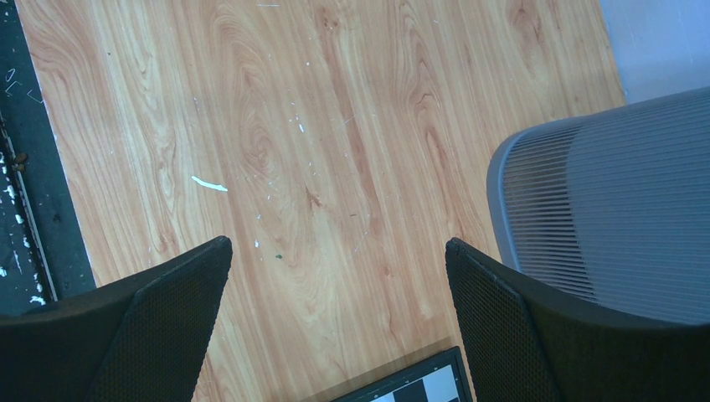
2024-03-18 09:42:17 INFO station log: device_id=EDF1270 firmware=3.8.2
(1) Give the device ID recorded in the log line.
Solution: The device ID in the log line is EDF1270.
(2) Should the end effector go left or right so it's aligned with the cut-off grey bin near (619, 201)?
Solution: right
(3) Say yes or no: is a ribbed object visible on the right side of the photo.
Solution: Yes, there is a ribbed object on the right side.
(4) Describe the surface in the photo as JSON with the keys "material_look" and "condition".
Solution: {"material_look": "light brown wood grain", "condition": "marked with small scuffs and white specks"}
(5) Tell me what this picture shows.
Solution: Two dark gripper fingers reach over a scuffed wood-grain surface, with a ribbed grey-blue container on the right and part of a black-bordered board with a black and white pattern at the bottom.
